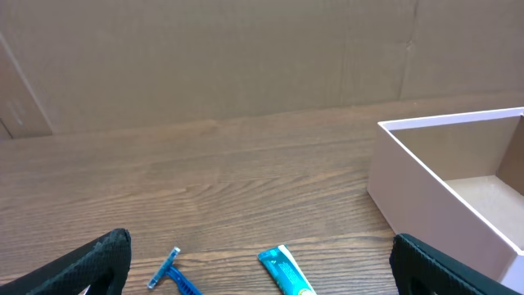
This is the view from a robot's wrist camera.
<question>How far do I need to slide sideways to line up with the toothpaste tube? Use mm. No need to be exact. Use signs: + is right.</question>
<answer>+15</answer>
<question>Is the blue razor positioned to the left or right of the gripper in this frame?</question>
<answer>left</answer>
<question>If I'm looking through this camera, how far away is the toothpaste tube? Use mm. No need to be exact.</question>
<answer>269</answer>
